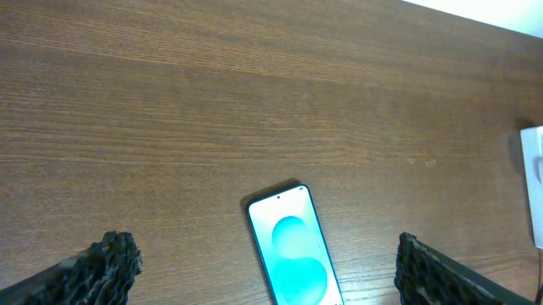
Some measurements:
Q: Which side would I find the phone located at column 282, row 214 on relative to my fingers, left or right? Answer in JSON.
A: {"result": "right"}
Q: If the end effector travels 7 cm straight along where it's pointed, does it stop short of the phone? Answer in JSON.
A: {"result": true}
